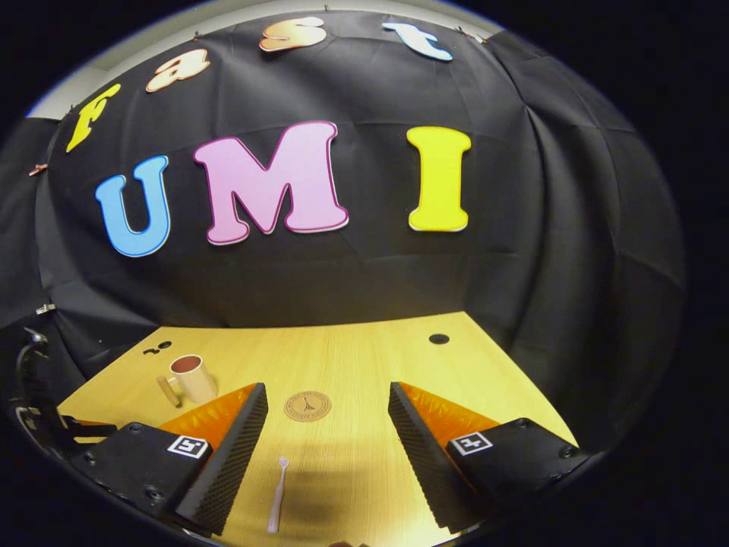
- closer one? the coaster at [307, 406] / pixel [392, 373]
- the coaster at [307, 406]
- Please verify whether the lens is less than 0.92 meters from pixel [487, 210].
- yep
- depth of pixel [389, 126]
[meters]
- 0.515 meters
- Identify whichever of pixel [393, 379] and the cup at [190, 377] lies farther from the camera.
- pixel [393, 379]
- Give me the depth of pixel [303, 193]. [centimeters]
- 54.4 centimeters
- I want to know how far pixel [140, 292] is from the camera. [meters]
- 0.566 meters
